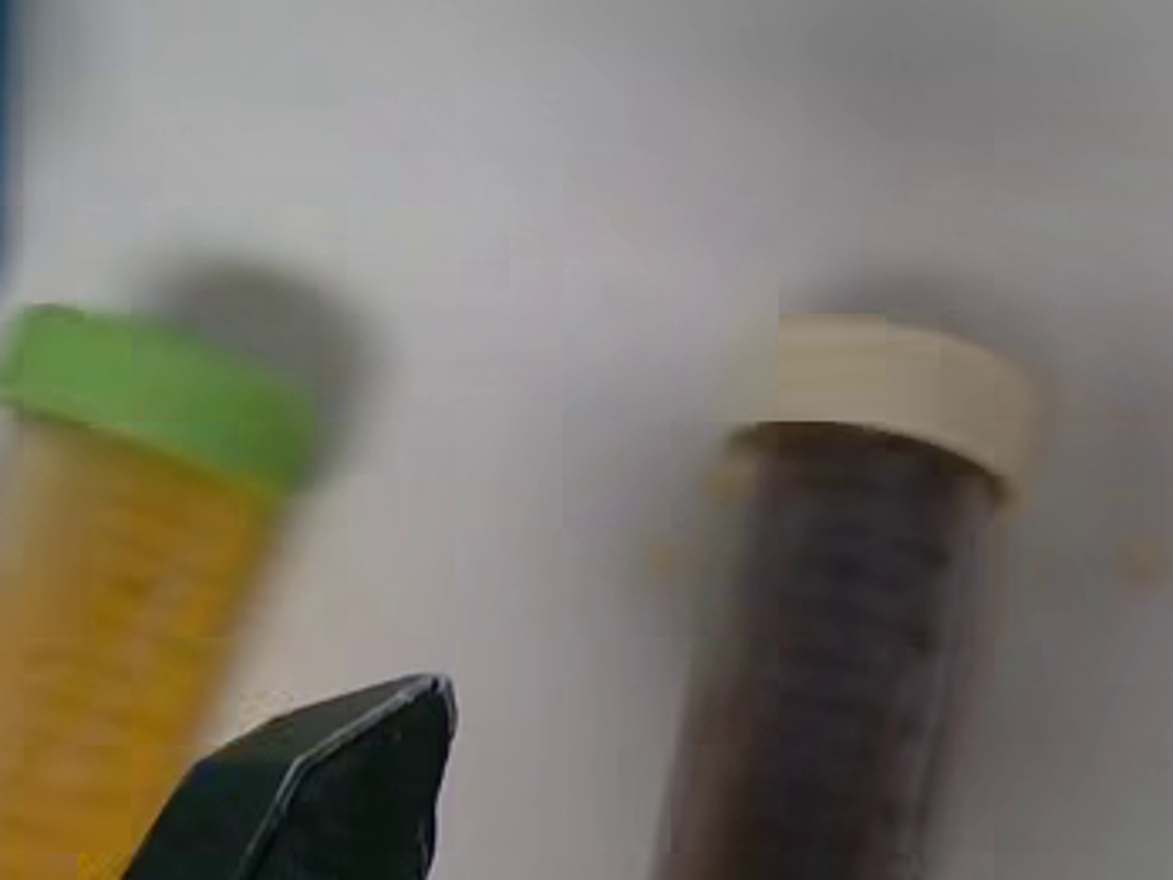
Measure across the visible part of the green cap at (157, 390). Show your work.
Actual size: about 1.3 cm
Edges: (140, 443), (177, 331)
Size in pixels = sqrt((177 - 140)^2 + (443 - 331)^2) = 118 px
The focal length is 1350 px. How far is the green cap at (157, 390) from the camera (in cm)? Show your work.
Distance = focal length * actual size / size in pixels = 1350 * 1.3 / 118 = 14.9 cm
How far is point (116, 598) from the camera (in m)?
0.147
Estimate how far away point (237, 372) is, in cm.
15.0
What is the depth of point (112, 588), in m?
0.147
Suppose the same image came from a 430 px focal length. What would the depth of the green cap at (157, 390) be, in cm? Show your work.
Distance = focal length * actual size / size in pixels = 430 * 1.3 / 118 = 4.7 cm
